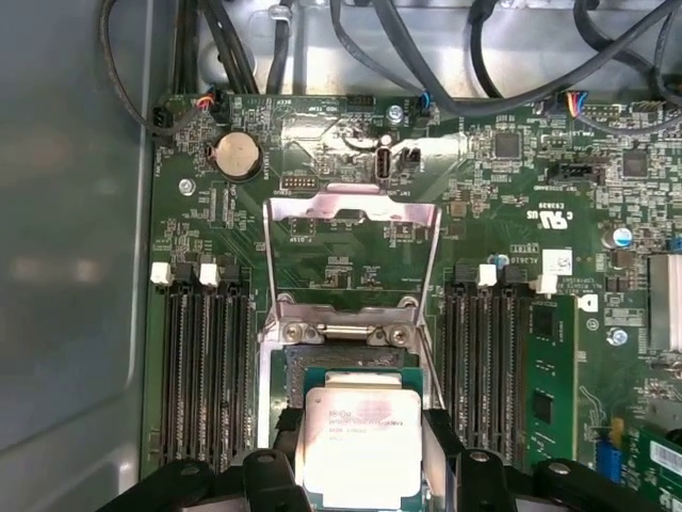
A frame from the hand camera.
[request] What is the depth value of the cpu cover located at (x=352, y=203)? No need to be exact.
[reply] 14 cm.
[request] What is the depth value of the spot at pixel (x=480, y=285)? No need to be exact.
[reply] 17 cm.
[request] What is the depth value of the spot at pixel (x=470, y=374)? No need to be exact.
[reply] 18 cm.
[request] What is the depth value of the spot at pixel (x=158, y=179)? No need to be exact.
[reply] 19 cm.
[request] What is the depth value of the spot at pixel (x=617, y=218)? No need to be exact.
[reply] 19 cm.
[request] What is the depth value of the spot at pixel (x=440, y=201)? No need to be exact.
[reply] 19 cm.
